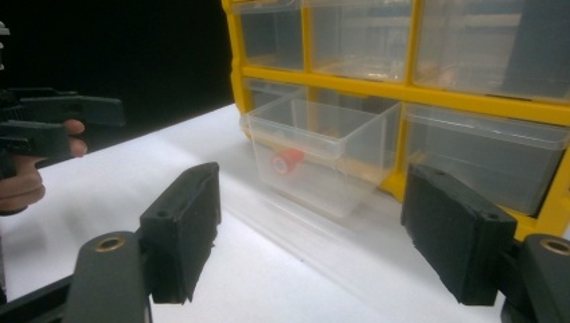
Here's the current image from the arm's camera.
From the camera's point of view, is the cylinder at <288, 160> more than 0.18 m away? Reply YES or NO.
YES
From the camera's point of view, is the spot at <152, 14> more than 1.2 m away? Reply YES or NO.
NO
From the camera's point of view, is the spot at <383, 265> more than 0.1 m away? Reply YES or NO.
YES
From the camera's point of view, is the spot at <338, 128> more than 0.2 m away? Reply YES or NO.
YES
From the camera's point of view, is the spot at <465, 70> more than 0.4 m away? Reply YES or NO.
NO
